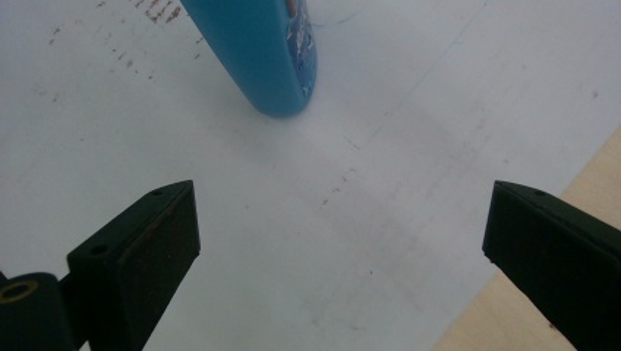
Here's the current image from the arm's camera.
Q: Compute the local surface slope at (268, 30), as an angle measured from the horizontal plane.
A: around 82 degrees
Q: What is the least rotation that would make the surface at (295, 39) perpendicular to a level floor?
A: around 2 degrees
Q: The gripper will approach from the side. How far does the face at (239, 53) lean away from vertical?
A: around 6 degrees
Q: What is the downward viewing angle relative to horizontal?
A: around 80 degrees
